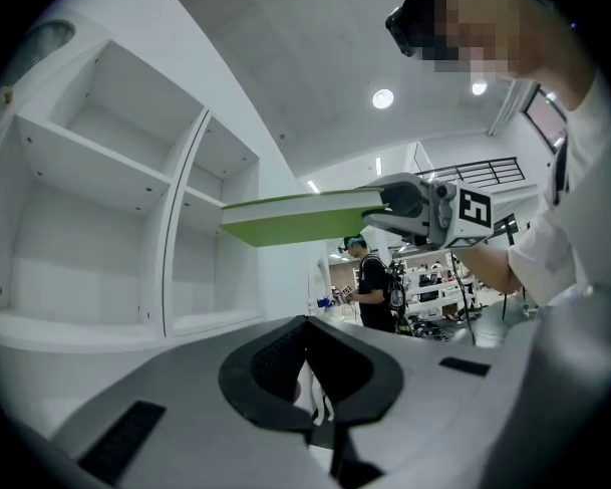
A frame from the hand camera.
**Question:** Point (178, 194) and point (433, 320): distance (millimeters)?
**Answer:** roughly 4369 mm

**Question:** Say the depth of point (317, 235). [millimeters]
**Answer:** roughly 290 mm

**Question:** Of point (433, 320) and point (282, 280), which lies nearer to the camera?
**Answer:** point (282, 280)

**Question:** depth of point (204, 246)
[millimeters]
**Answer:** roughly 529 mm

